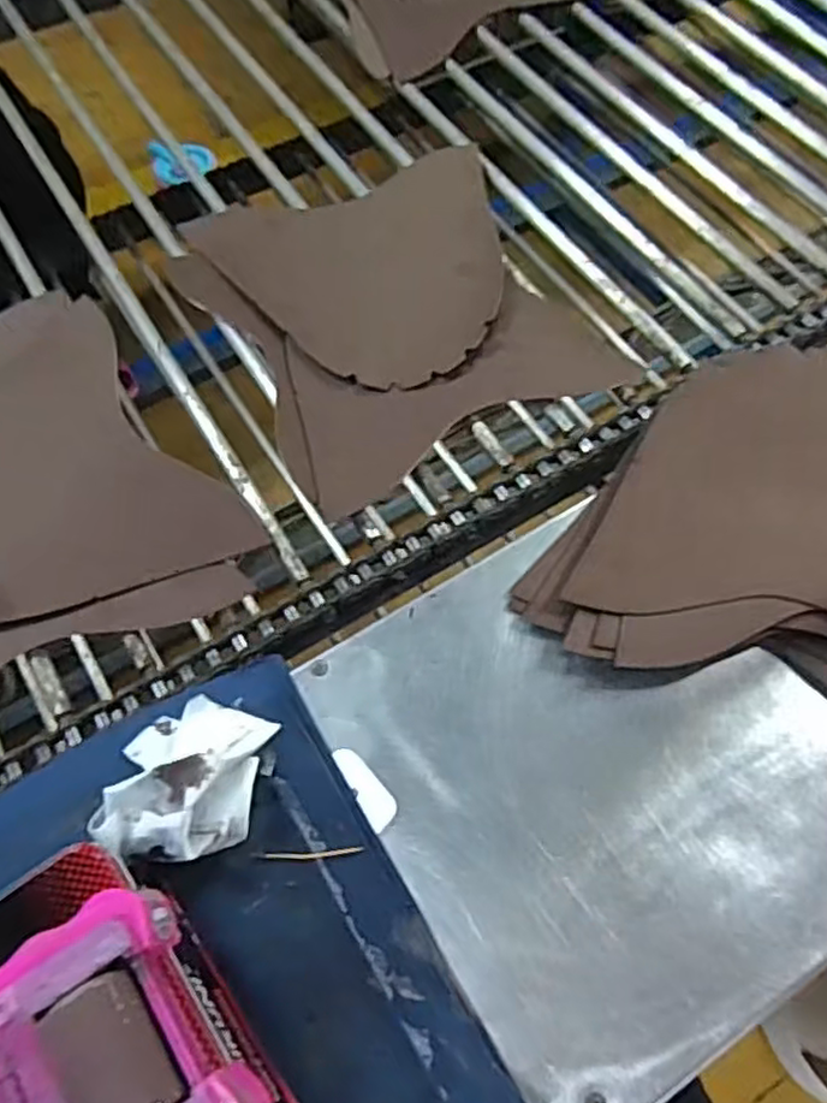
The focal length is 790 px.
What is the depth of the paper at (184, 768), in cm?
43.6
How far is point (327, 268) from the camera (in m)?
0.66
